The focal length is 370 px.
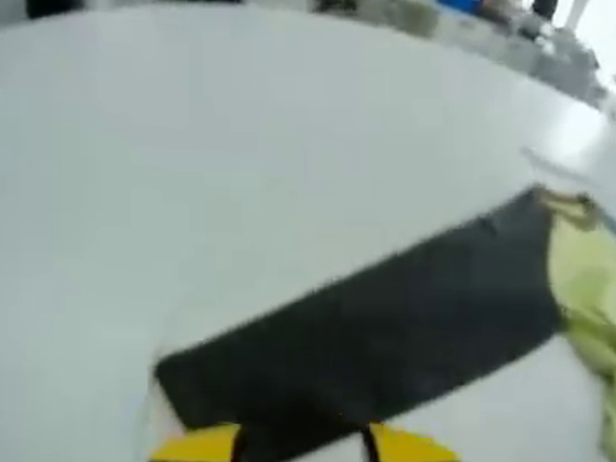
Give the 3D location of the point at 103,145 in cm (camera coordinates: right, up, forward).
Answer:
(-22.1, 9.9, 35.3)

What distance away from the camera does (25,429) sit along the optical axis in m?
0.15

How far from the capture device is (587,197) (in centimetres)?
45.4

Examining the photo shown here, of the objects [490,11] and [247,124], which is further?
[490,11]

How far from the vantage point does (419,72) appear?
2.199 ft

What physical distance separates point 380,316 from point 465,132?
15.00 inches

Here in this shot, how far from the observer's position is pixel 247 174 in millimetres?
347

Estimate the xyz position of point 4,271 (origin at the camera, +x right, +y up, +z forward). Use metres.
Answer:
(-0.247, -0.024, 0.225)

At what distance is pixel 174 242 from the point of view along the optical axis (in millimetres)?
276

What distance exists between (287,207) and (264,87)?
24.8cm

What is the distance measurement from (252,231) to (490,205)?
0.27 meters

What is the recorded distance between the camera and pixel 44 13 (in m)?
1.54

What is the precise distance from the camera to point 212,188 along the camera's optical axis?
1.067ft

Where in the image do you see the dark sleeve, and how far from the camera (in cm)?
(375, 337), 24.4 cm

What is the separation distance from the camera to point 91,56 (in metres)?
0.54

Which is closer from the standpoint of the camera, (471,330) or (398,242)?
(471,330)

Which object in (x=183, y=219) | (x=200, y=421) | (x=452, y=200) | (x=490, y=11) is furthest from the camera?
(x=490, y=11)

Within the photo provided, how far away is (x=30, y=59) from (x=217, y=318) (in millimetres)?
731
